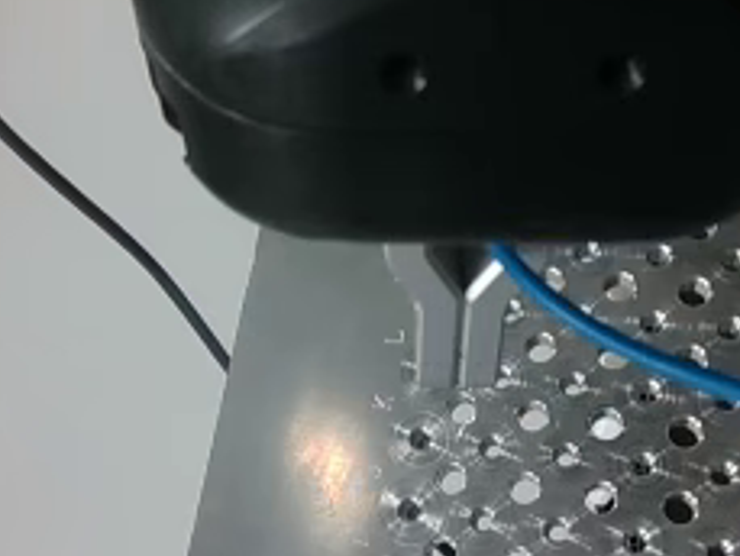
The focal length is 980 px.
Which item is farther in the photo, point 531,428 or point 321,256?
point 321,256

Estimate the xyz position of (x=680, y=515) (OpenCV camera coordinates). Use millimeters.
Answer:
(81, 62, 254)

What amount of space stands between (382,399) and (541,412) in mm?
45

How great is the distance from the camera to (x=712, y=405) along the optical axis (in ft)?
0.851

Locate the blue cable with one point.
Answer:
(728, 383)

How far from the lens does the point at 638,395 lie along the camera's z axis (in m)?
0.267

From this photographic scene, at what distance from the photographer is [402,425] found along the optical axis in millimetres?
277

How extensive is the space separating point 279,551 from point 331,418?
0.040m

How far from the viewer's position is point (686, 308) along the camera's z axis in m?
0.270

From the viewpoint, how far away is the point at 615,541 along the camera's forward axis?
253 mm

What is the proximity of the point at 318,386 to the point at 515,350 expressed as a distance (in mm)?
58

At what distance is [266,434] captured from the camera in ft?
0.935

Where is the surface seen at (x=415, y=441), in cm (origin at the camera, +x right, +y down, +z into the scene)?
(1.3, 4.6, 27.5)

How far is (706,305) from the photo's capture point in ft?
0.883

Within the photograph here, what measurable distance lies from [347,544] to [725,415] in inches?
4.23

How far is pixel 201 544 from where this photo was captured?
0.909 ft
